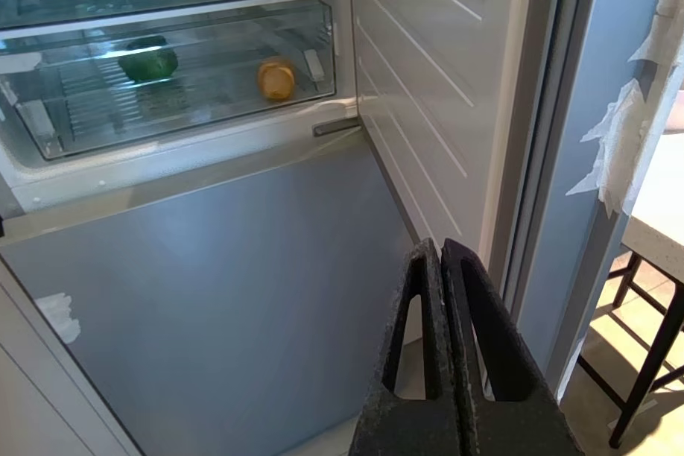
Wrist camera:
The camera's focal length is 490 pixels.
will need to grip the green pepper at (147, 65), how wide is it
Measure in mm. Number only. 75
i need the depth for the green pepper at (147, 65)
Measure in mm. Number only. 688
